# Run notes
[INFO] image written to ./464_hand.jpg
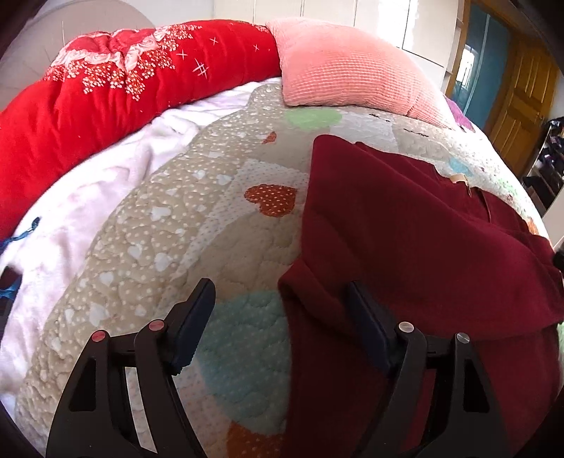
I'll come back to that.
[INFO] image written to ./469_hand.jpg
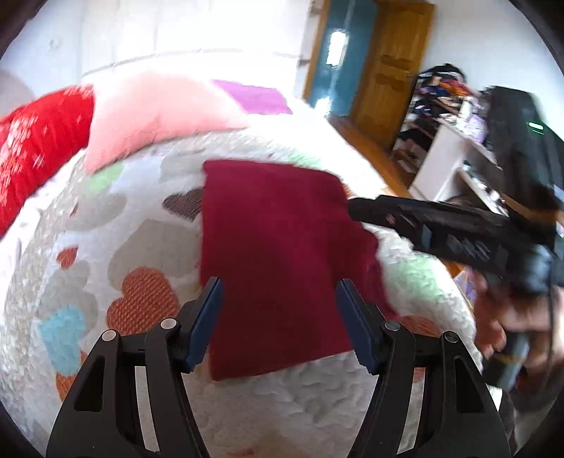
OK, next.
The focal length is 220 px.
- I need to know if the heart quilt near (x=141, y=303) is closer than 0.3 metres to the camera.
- yes
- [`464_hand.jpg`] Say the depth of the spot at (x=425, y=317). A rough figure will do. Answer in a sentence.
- I'd estimate 0.11 metres.
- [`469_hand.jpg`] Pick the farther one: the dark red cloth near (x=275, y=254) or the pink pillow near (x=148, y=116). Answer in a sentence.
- It's the pink pillow.
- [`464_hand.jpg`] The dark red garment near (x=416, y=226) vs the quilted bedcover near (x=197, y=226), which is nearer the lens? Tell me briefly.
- Should be the dark red garment.
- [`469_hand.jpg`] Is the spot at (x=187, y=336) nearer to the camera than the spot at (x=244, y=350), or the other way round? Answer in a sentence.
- The spot at (x=187, y=336) is closer.
